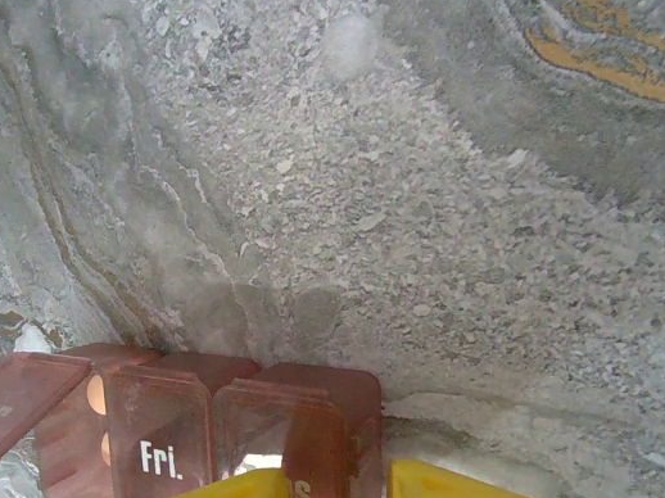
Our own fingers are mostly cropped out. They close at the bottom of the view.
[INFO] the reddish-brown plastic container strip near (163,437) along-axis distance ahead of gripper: 0.012 m.
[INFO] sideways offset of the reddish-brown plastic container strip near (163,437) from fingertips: 0.036 m left.
